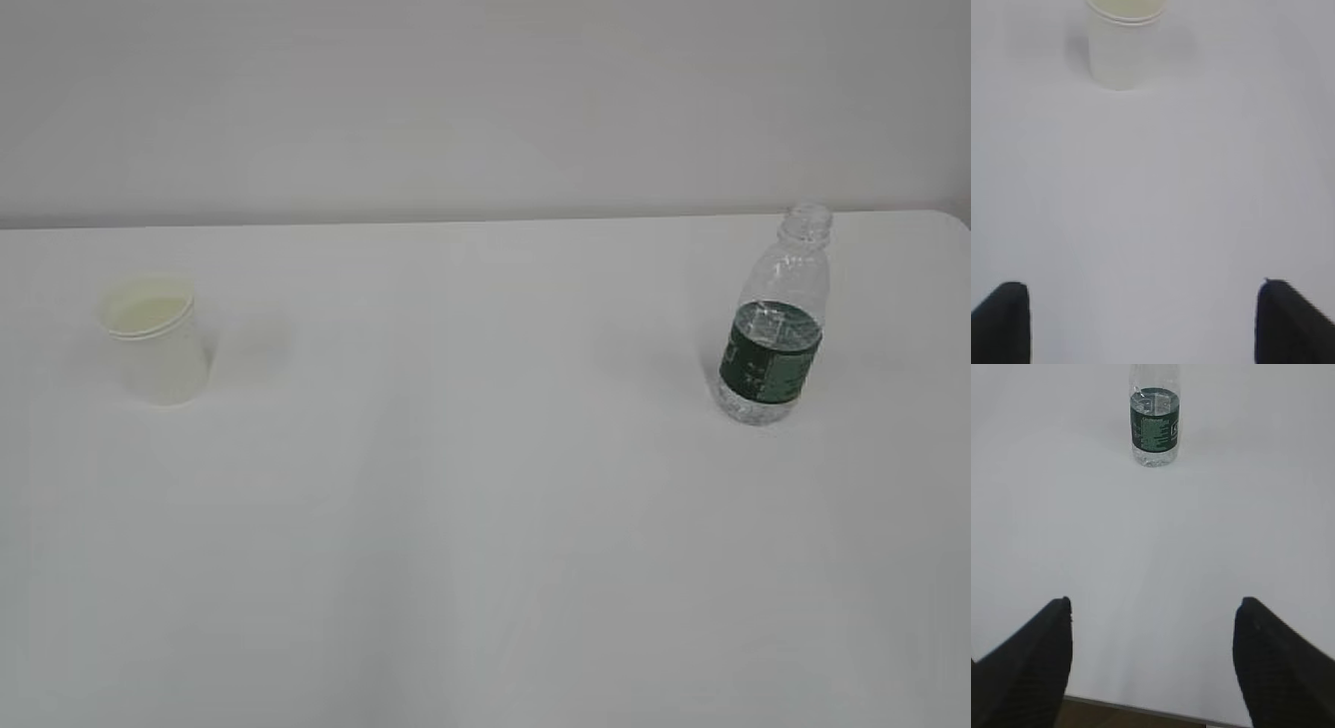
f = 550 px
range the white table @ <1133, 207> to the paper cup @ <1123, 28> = 15.1cm
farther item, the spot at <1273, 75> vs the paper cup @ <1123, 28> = The spot at <1273, 75>
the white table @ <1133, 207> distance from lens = 44.3cm
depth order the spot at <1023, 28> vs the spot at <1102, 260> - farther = The spot at <1023, 28>
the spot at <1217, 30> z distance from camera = 60.1cm
